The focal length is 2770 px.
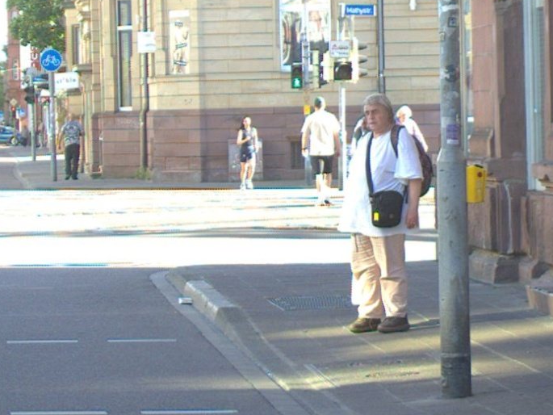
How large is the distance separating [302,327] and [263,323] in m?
0.42

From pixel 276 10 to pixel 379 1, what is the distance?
2.44 metres

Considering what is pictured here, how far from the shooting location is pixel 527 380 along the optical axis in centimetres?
1584

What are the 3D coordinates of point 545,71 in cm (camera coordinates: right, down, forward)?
(215, -108, 2212)

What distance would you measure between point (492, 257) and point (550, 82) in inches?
138

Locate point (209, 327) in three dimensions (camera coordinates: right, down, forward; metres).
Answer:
(-0.49, 0.88, 20.51)

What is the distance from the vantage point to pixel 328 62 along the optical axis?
6307 centimetres

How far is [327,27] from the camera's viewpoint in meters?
65.2

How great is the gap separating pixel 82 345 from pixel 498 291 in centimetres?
431

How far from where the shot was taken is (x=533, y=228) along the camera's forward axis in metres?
22.1

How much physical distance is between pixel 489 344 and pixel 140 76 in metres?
54.4

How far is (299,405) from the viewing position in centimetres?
1528

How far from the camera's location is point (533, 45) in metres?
22.1

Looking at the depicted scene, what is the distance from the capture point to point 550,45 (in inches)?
869

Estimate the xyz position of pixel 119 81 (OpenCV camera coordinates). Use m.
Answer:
(-4.55, -3.62, 79.85)

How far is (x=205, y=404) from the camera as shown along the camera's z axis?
15.2m

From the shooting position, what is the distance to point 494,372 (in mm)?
16201
